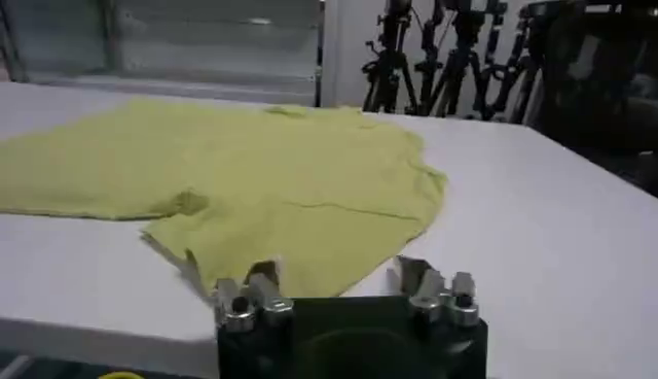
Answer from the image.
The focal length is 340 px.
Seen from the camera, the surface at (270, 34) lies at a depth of 1.4 meters.
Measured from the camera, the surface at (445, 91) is 1.3 meters away.
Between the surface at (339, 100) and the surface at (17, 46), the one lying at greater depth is the surface at (339, 100).
